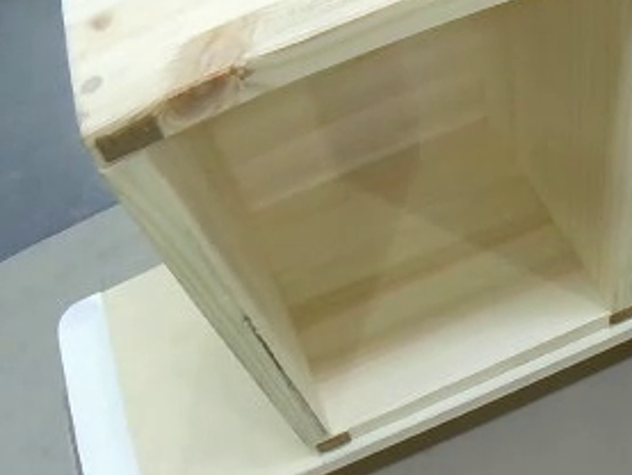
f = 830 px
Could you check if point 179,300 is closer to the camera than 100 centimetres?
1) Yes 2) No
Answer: 1
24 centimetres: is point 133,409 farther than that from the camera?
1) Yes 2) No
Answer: 1
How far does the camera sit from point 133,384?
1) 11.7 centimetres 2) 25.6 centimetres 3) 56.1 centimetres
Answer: 3
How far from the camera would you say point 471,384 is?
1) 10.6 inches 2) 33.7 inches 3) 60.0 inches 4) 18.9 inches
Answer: 4
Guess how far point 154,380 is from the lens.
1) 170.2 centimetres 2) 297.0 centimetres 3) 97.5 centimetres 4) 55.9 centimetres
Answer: 4
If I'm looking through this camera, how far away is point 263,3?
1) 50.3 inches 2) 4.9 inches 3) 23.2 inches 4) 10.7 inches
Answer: 4
